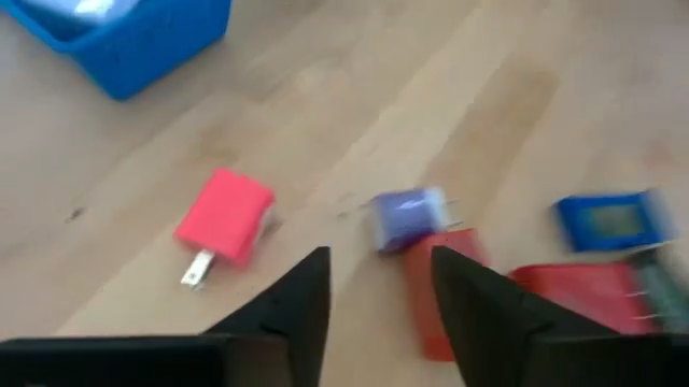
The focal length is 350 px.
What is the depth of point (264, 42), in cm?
24.5
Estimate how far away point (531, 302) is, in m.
0.068
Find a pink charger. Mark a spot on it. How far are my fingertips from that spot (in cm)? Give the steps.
Where the fingertips would meet: at (379, 258), depth ≈ 11.0 cm
Pink charger: at (228, 218), depth ≈ 15.6 cm
Ahead = object depth - fingertip depth = 15.6 - 11.0 = 4.6 cm
Right of the fingertips ≈ -6.3 cm
Down from the fingertips ≈ -0.9 cm
Distance = √(ahead² + right² + down²) = √(4.6² + (-6.3)² + (-0.9)²) = 7.9 cm
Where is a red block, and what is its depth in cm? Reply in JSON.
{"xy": [460, 241], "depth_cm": 15.9}
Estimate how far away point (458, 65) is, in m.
0.271
